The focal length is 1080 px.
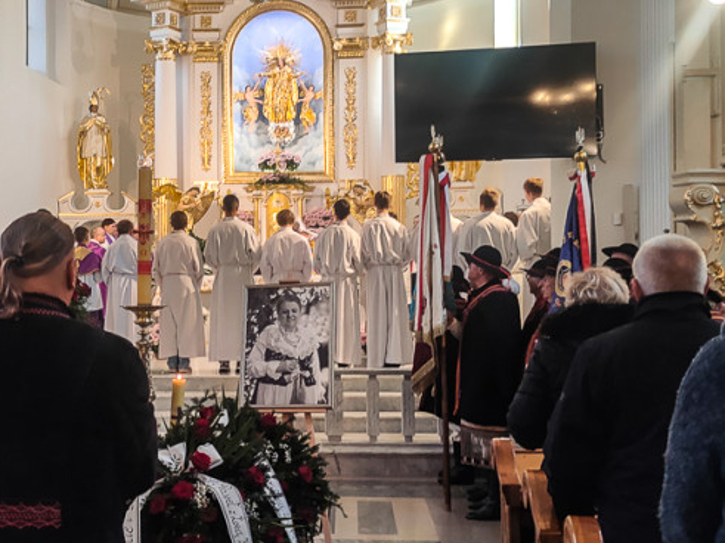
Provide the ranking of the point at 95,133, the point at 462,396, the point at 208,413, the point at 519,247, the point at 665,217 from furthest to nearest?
the point at 95,133 → the point at 519,247 → the point at 665,217 → the point at 462,396 → the point at 208,413

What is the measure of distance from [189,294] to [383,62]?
7.79 meters

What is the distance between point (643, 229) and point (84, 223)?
9106 millimetres

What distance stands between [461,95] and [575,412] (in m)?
7.16

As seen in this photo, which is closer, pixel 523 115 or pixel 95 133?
pixel 523 115

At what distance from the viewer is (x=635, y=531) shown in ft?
10.8

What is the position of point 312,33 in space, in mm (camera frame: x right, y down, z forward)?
(-849, -3986, 18099)

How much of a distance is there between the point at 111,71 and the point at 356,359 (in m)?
9.41

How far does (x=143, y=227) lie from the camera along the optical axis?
3.85 metres

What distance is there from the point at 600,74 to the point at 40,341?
7869 millimetres

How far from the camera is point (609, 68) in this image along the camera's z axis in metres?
9.55

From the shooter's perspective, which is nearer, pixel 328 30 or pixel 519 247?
pixel 519 247

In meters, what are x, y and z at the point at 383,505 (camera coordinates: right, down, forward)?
(0.13, 1.65, 7.74)

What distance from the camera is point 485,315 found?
7087mm

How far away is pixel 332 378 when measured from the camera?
8337 mm

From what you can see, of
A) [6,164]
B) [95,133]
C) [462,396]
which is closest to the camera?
[462,396]

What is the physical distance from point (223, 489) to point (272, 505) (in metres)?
0.41

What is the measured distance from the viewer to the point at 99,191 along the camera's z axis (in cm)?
1614

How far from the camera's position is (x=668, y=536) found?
2079 millimetres

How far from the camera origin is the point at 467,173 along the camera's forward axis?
650 inches

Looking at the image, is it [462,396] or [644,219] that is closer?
[462,396]

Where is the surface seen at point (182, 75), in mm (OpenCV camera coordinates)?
(-2971, -3235, 17650)

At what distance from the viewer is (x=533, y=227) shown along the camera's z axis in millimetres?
11430
